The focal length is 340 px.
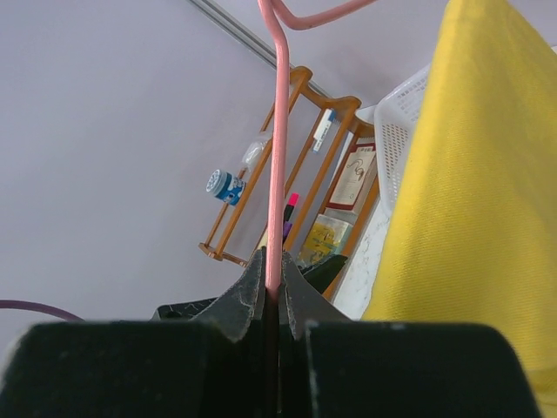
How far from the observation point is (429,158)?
178 millimetres

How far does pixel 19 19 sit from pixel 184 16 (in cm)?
35.6

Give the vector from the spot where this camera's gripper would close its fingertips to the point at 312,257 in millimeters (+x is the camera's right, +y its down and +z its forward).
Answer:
(96, 104, 743)

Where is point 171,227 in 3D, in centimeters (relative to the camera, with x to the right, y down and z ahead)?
(-26.5, 4.6, 86.0)

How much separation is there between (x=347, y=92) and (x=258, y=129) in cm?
29.8

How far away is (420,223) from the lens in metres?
0.168

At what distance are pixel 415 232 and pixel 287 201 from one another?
2.377 ft

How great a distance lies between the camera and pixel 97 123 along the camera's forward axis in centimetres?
77.2

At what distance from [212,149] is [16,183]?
17.30 inches

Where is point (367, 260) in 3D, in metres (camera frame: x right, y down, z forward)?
(0.212, 0.119, 0.793)

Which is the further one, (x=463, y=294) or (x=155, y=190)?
(x=155, y=190)

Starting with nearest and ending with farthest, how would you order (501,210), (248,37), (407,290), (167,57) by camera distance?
(407,290) → (501,210) → (167,57) → (248,37)

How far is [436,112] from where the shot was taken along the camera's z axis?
18.8 cm

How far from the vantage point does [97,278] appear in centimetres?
77.8

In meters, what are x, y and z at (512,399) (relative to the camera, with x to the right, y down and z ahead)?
(0.021, 0.017, 0.030)

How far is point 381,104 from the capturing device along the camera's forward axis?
829mm

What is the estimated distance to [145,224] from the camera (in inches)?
32.58

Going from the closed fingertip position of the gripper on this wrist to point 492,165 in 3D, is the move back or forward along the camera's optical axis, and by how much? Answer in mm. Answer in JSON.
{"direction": "forward", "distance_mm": 36}

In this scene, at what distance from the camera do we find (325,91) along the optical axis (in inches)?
42.00

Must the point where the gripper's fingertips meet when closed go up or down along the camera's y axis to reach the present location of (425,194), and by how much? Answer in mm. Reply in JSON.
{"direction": "up", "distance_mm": 28}

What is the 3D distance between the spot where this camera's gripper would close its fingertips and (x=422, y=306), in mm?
76

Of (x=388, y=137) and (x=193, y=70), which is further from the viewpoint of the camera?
(x=193, y=70)

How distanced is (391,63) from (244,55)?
0.397 meters

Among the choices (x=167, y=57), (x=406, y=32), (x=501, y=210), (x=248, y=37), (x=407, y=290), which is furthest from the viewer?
(x=248, y=37)

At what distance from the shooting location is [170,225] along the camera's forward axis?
85.7 cm

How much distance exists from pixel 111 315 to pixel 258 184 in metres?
0.501

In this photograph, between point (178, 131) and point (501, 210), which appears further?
point (178, 131)
